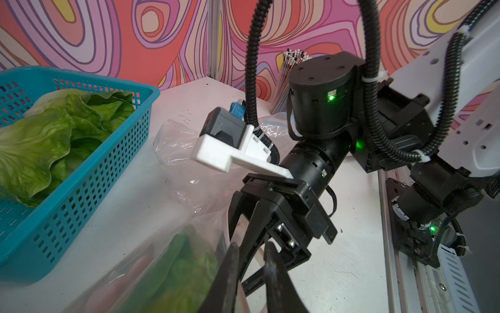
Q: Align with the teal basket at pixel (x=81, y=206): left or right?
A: My answer: left.
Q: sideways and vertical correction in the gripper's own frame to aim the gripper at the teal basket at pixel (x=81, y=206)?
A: Move 22.3 cm left and 7.3 cm down.
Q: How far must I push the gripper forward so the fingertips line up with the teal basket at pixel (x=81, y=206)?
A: Approximately 11.3 cm.
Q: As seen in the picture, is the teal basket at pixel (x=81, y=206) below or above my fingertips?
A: In the picture, the teal basket at pixel (x=81, y=206) is above the fingertips.
